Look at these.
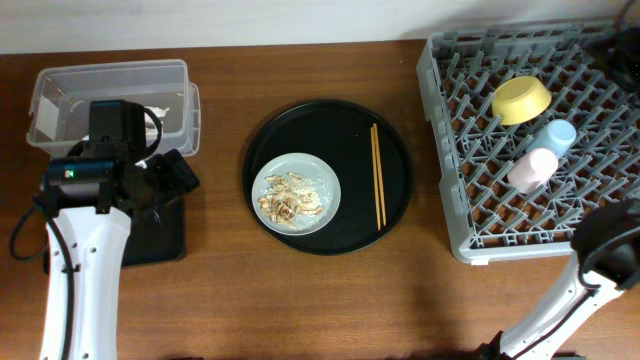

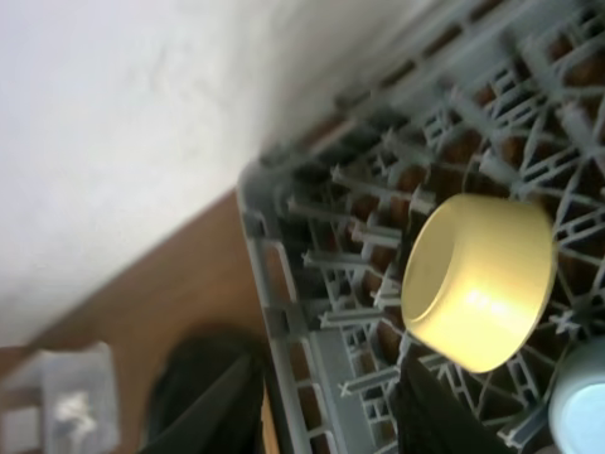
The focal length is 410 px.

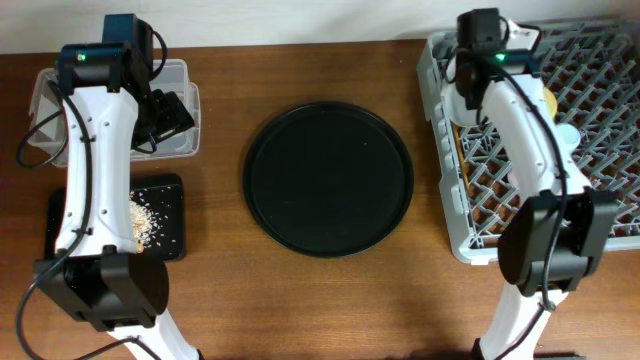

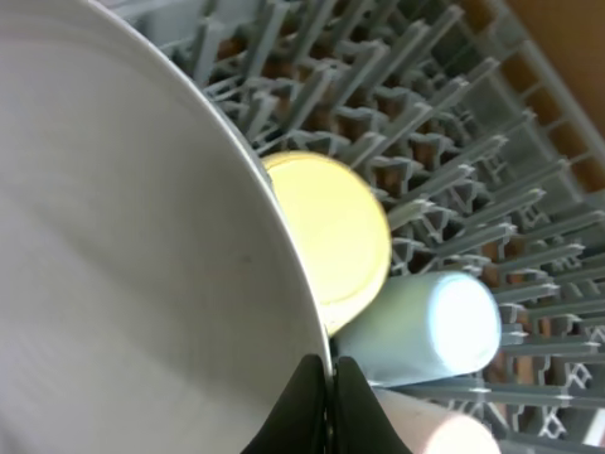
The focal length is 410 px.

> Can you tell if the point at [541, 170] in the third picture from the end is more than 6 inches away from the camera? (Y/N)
Y
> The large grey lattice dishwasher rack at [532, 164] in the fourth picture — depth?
Depth: 15.9 inches.
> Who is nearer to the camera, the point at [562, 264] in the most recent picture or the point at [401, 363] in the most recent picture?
The point at [401, 363] in the most recent picture is closer.
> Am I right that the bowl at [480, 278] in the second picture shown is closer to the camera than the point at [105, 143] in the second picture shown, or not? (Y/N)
Y
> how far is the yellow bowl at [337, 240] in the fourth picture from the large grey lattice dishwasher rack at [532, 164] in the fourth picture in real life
I get 11.4 inches.
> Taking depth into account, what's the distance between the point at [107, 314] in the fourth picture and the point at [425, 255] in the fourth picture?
Around 10.8 inches, point to point.
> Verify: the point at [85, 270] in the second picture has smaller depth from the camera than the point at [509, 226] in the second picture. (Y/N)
N
